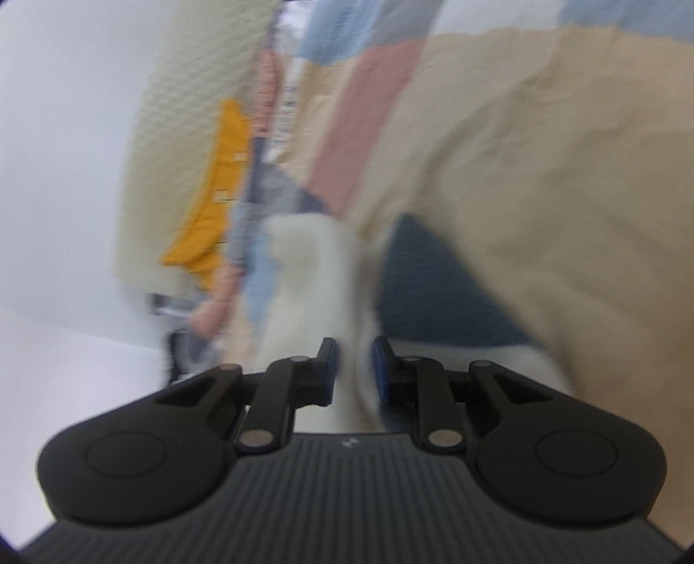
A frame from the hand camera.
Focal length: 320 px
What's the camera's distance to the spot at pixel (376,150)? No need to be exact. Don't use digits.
thirty-four centimetres
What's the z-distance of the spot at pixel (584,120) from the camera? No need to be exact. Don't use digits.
thirteen centimetres
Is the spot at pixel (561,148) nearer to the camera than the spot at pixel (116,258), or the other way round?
the spot at pixel (561,148)
